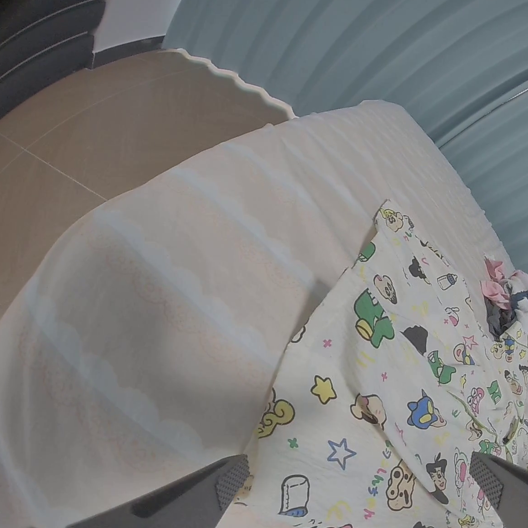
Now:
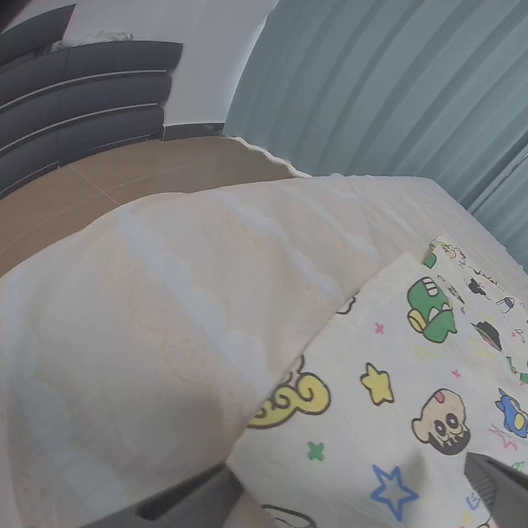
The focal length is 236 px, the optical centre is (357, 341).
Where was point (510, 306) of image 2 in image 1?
[452, 282]
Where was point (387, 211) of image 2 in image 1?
[328, 179]
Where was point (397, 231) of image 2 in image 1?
[334, 212]
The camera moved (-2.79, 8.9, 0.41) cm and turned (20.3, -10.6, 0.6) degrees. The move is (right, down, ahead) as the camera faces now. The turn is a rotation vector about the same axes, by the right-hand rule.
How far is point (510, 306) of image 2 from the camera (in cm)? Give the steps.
Same point in image 1: (452, 282)
Lens distortion: too large to triangulate
Estimated depth ~ 35.0 cm
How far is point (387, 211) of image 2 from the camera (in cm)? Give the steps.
Same point in image 1: (328, 179)
Lens distortion: too large to triangulate
Estimated depth ~ 31.7 cm
